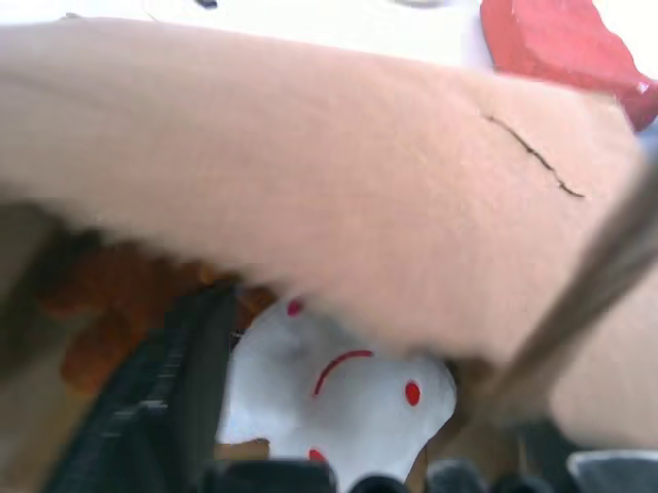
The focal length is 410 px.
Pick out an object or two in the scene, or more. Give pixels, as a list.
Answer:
- fuzzy reddish-brown plush (109, 303)

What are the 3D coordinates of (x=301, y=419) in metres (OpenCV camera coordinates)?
(-0.007, 0.054, 0.129)

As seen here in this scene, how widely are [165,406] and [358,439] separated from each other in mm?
79

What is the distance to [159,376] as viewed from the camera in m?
0.065

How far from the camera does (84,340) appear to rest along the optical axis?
13.3 cm

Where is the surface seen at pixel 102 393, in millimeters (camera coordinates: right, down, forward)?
(-34, 22, 62)

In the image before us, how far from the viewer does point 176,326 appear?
0.076m

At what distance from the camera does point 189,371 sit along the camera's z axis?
0.228 feet

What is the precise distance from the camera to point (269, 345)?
0.430 feet

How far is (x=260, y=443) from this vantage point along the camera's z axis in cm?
14.3

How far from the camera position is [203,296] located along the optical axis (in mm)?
86

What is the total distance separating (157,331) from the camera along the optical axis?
75 millimetres
